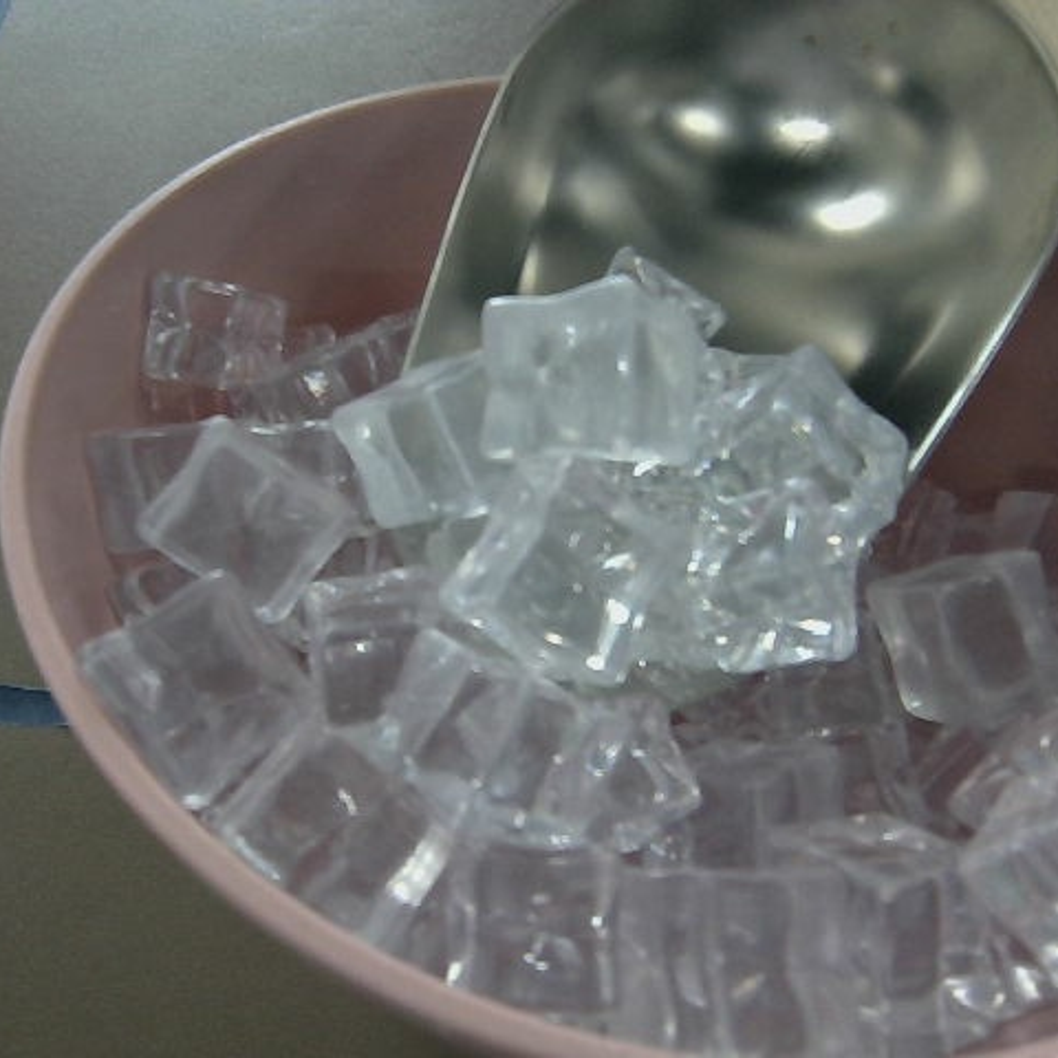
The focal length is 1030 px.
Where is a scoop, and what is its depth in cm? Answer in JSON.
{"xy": [854, 166], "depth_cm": 19.5}
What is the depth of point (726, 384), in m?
0.181
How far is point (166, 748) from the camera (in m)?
0.145
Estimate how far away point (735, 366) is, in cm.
18.3
